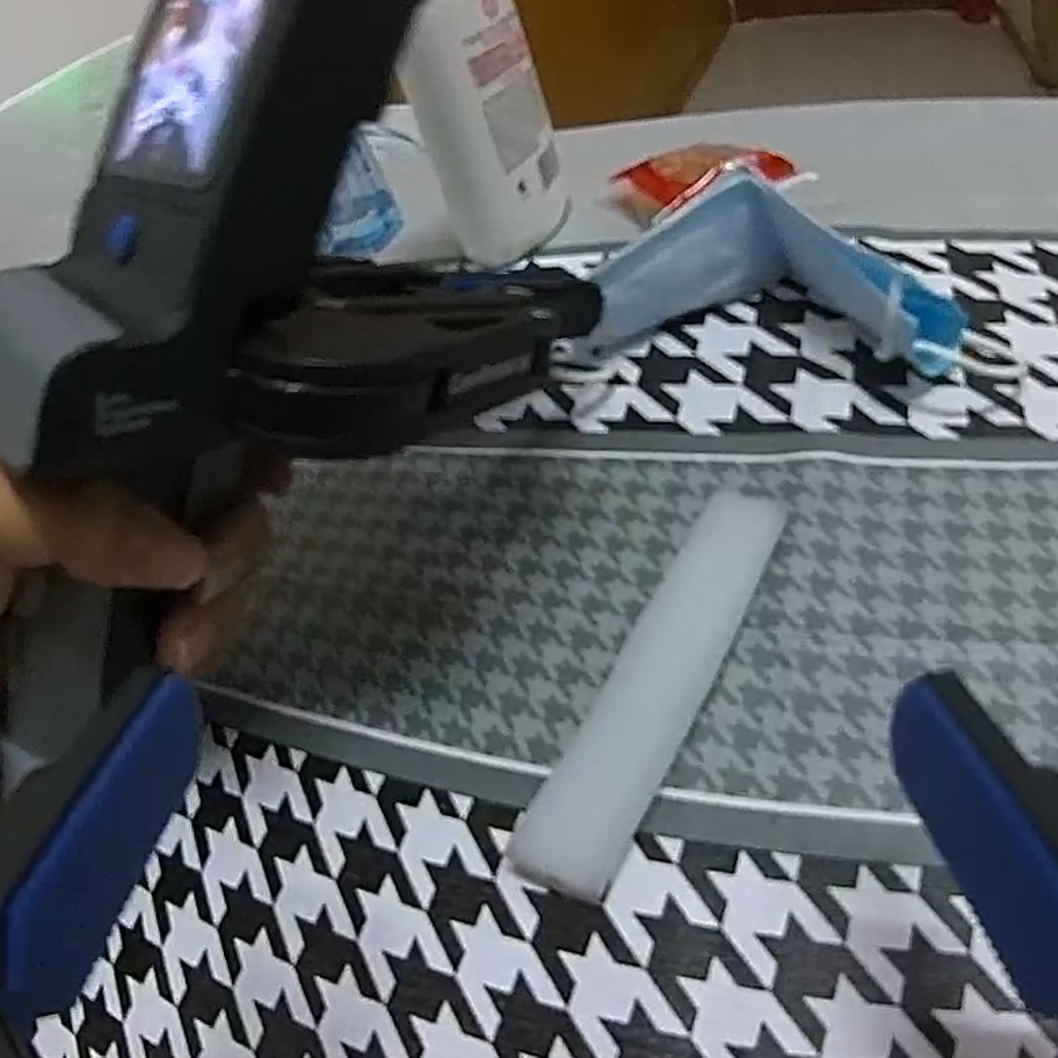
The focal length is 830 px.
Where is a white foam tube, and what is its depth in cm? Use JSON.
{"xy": [577, 828], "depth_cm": 15.4}
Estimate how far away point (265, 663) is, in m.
0.224
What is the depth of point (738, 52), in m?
3.031
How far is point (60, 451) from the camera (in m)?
0.119
